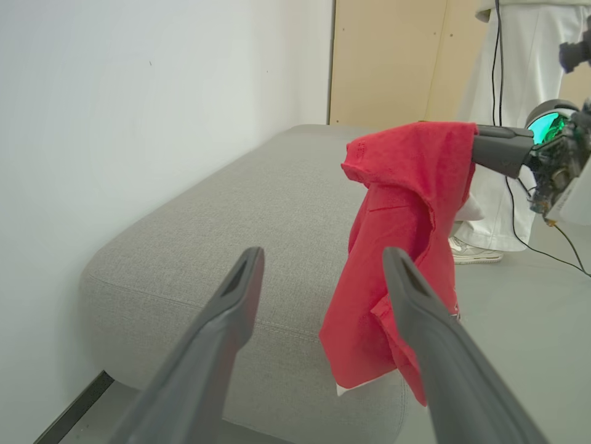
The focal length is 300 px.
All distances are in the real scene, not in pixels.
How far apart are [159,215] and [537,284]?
3.721 feet

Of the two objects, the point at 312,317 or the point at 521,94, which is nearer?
the point at 312,317

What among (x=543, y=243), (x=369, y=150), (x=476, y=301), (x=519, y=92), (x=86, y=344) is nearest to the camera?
(x=369, y=150)

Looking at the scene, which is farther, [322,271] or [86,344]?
[86,344]

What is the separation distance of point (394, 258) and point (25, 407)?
721 mm

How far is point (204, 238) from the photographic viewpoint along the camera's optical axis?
521 mm

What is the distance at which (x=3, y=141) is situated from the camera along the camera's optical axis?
1.392 ft

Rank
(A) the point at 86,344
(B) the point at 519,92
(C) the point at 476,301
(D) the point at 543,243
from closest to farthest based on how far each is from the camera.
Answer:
(A) the point at 86,344 < (B) the point at 519,92 < (C) the point at 476,301 < (D) the point at 543,243

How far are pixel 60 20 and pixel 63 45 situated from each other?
0.109 feet

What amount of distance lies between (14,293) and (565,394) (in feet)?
3.58

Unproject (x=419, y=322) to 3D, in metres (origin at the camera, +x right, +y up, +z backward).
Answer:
(0.033, -0.027, -0.079)

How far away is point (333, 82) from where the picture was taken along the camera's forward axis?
1660 millimetres

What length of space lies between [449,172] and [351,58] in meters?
1.61

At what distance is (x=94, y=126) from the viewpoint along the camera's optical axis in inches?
21.10

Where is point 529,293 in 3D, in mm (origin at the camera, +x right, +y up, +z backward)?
(749, -232, -895)

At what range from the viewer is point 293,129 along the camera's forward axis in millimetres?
1160

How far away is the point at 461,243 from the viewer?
985mm

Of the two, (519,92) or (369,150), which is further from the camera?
(519,92)

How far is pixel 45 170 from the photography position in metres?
0.48

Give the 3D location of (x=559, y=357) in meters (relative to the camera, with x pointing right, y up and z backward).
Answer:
(0.675, -0.350, -0.701)

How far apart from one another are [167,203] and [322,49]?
1.17m

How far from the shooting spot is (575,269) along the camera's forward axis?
3.230 ft

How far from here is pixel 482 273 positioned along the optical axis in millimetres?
992
